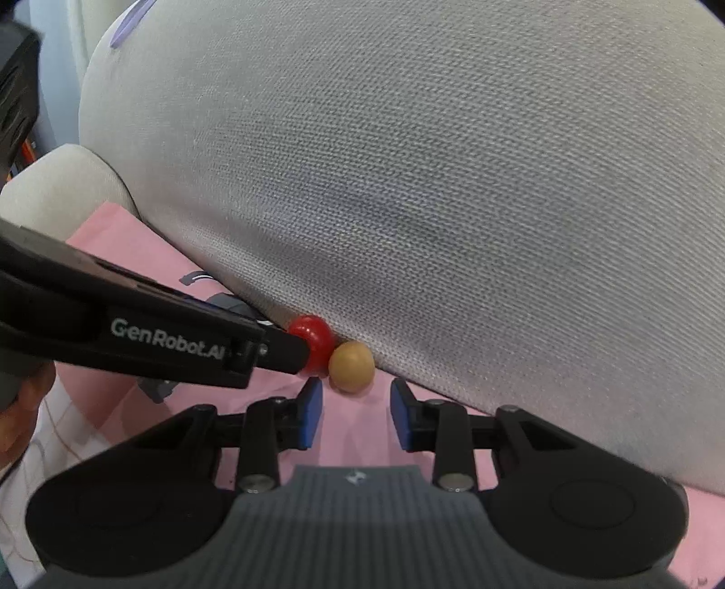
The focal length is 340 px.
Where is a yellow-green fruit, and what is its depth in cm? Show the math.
Position in the image: (351, 367)
Edges: (333, 383), (370, 351)
Span in pixels = sqrt((370 - 333)**2 + (383 - 351)**2) = 49 px
Actual span ~ 2.6 cm
Distance from the camera = focal length * actual span / span in pixels = 340 * 2.6 / 49 = 18.0 cm
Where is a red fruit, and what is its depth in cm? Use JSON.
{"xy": [311, 328], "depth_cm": 18.7}
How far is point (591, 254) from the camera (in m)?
0.126
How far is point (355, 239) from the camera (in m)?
0.181
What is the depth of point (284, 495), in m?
0.053
